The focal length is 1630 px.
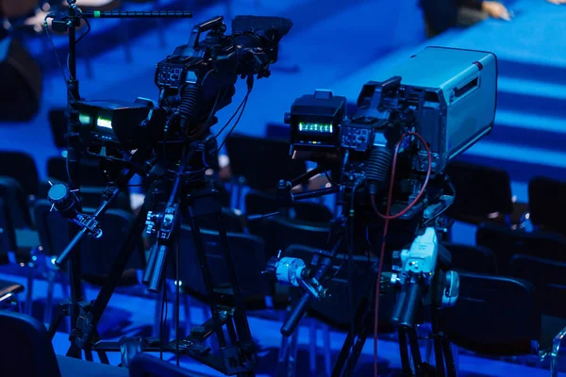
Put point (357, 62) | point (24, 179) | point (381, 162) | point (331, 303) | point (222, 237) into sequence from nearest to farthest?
point (381, 162)
point (222, 237)
point (331, 303)
point (24, 179)
point (357, 62)

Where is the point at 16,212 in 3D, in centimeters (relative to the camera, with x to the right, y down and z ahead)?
(-140, 13, 856)

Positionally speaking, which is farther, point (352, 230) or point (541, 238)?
point (541, 238)

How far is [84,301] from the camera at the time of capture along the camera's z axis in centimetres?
594

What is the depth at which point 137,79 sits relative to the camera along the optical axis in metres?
14.9

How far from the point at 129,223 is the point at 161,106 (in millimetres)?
2145

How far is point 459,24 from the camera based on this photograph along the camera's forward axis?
1427cm

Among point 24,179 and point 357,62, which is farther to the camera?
point 357,62

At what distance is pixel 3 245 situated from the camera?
7855 mm

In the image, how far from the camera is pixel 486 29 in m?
13.7

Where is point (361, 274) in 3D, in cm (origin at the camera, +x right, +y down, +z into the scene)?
(31, 34, 633)

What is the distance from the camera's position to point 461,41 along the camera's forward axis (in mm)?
12922

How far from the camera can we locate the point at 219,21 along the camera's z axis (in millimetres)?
5473

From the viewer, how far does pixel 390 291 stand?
17.6 feet

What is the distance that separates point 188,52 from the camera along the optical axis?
5.27 meters

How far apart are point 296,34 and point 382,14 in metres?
0.94

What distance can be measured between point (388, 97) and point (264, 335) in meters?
3.28

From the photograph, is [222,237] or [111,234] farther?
[111,234]

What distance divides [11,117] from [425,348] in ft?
25.3

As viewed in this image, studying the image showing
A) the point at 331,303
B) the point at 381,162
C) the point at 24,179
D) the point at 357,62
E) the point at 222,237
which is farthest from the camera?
the point at 357,62

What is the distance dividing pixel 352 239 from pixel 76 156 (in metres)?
1.33

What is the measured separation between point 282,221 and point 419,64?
7.00 ft

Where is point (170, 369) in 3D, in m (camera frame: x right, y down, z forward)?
(-0.28, 0.46, 4.09)
